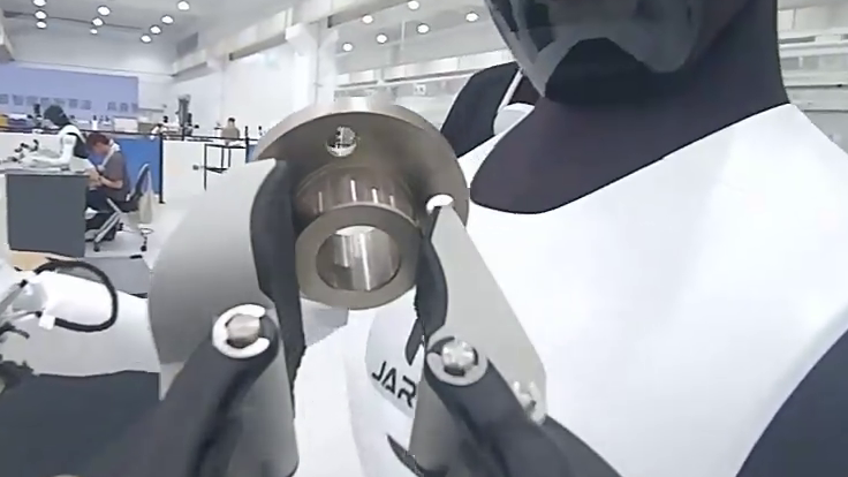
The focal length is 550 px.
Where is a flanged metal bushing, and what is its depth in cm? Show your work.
Location: (365, 163)
Endpoints: (339, 100), (403, 293)
Span in the image = sqrt((403 - 339)**2 + (293 - 100)**2) = 203 px
Actual span ~ 5.0 cm
Distance = focal length * actual span / span in the image = 550 * 5.0 / 203 = 13.5 cm
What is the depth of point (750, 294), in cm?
20.7
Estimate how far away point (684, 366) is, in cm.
20.6
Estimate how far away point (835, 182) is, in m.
0.230
